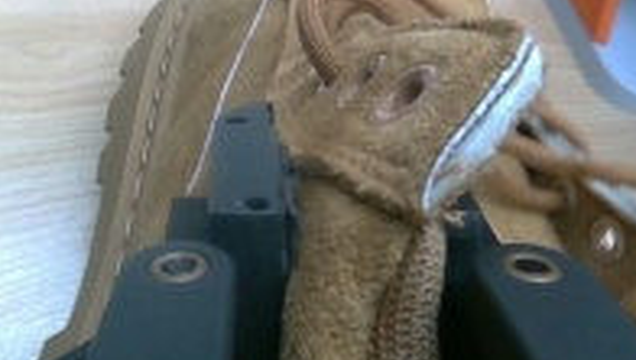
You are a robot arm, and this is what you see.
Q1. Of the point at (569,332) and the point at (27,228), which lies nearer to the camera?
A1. The point at (569,332) is closer to the camera.

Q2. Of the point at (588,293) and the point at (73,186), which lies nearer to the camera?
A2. The point at (588,293) is closer to the camera.

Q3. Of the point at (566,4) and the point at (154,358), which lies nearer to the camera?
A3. The point at (154,358) is closer to the camera.

